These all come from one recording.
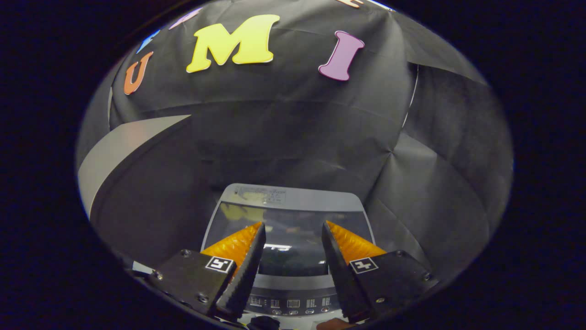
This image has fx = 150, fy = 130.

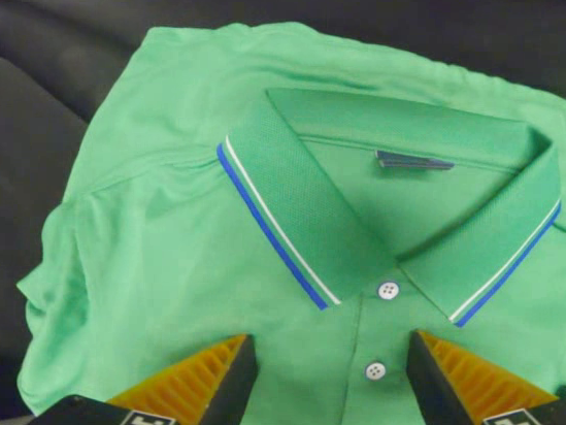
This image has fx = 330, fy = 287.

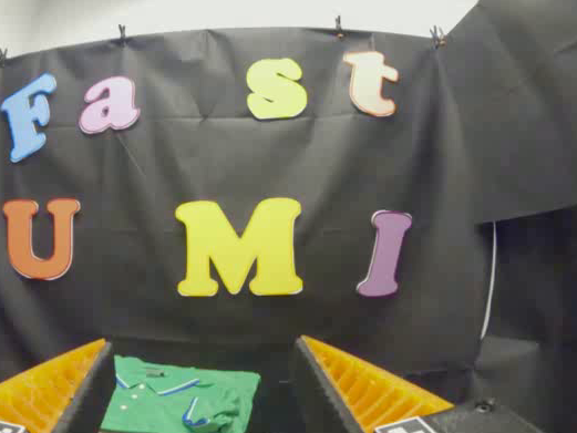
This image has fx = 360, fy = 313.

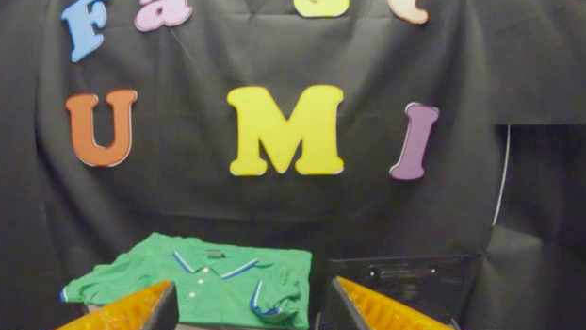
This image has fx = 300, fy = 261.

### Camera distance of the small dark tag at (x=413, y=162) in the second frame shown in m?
That's 0.133 m.

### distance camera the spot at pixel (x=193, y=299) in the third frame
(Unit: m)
That's 1.009 m.

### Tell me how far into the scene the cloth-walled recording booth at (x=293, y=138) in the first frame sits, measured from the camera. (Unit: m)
Roughly 0.655 m from the viewpoint.

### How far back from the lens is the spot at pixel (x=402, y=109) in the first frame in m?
Roughly 0.480 m from the viewpoint.

